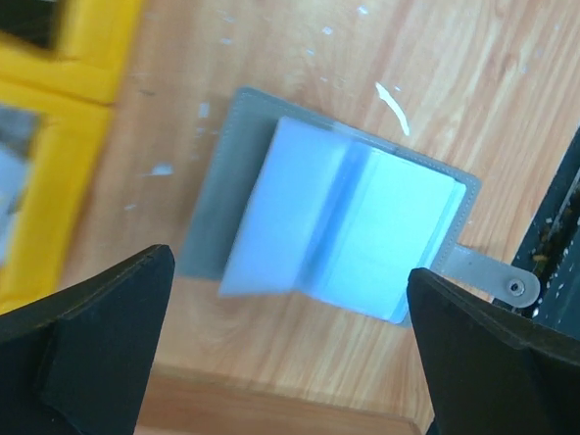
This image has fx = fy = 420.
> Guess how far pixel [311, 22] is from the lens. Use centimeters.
Pixel [311, 22] sits about 22.5 cm away.
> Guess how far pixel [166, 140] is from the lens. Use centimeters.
Pixel [166, 140] sits about 23.5 cm away.
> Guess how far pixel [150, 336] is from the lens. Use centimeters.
Pixel [150, 336] sits about 14.3 cm away.
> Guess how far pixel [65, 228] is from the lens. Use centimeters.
Pixel [65, 228] sits about 21.5 cm away.
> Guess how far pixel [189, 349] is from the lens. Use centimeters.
Pixel [189, 349] sits about 27.1 cm away.
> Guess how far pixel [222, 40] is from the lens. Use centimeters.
Pixel [222, 40] sits about 22.4 cm away.
